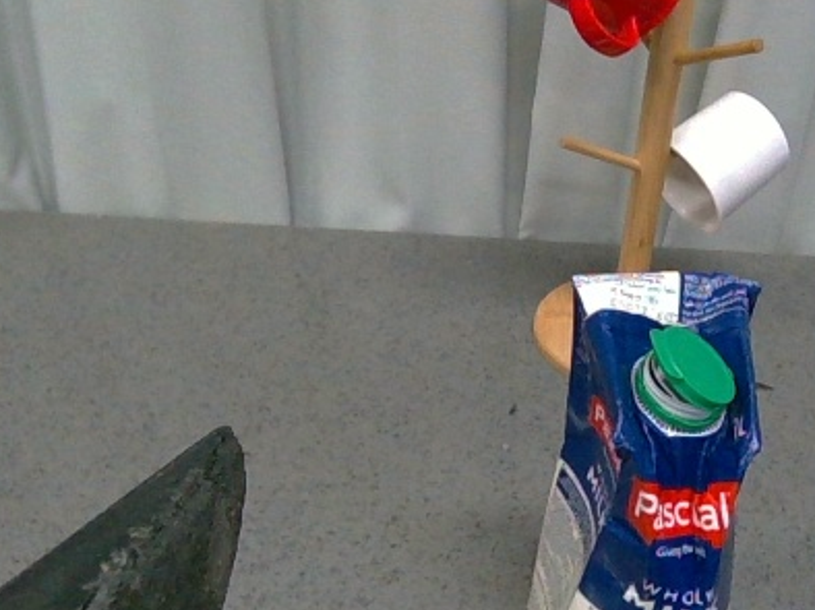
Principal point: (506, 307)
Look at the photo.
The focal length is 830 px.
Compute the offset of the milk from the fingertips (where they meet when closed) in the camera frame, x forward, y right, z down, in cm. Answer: (15.2, 3.4, 4.5)
